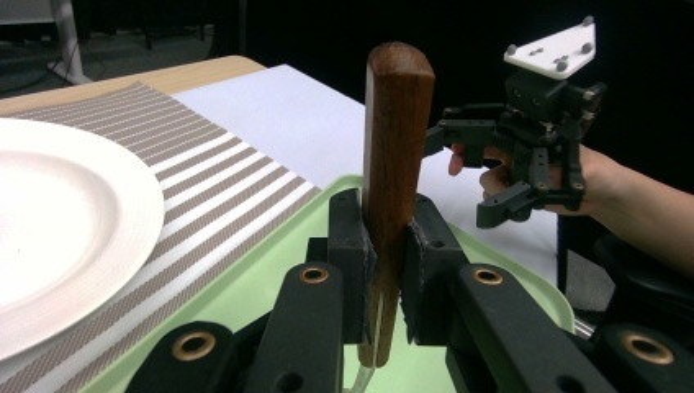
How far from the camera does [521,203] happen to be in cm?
24.7

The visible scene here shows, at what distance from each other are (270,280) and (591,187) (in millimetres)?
286

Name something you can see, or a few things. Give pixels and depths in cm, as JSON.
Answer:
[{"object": "handle", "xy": [398, 148], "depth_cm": 7.6}]

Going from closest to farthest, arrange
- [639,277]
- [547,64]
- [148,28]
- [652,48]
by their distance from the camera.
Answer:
[547,64], [639,277], [652,48], [148,28]

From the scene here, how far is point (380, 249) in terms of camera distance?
0.091 metres

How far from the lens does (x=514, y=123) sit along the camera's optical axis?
11.85 inches

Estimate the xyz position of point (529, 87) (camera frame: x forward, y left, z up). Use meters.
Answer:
(0.273, -0.141, 0.084)

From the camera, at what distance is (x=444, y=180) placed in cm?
48.1

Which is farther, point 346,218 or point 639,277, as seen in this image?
point 639,277

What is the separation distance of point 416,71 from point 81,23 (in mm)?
2494

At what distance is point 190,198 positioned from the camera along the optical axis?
1.054 feet

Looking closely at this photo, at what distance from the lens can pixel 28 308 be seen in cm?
19.2

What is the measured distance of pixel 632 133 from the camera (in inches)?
33.03

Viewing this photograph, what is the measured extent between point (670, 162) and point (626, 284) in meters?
0.665

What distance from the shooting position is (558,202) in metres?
0.246

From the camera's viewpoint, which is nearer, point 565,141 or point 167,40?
point 565,141

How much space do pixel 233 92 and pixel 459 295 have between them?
48.9cm

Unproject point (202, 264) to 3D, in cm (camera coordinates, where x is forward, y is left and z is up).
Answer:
(27.3, 11.2, -5.2)
